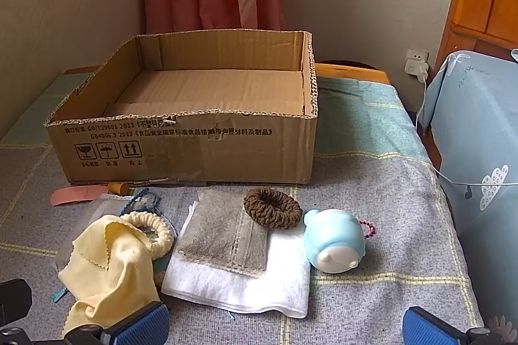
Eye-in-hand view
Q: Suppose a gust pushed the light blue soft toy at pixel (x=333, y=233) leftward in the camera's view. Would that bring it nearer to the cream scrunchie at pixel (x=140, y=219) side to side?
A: yes
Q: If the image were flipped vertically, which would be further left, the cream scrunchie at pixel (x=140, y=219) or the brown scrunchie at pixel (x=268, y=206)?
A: the cream scrunchie
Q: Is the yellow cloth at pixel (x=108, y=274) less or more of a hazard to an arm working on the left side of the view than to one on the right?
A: more
